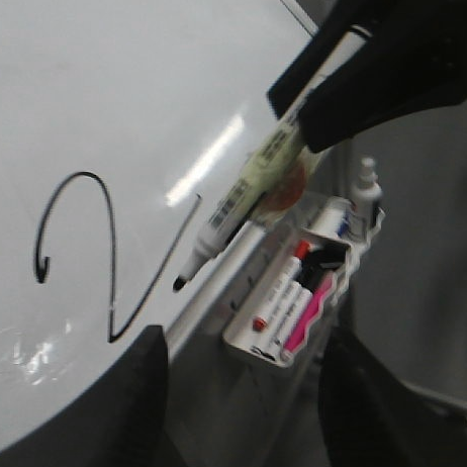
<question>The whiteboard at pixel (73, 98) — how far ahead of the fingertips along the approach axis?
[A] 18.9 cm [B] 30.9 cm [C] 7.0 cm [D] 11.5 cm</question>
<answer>[B] 30.9 cm</answer>
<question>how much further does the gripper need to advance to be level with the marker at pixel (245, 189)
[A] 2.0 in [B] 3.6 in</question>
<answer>[B] 3.6 in</answer>
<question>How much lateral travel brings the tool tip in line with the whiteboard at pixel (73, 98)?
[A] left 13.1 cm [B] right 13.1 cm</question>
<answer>[A] left 13.1 cm</answer>
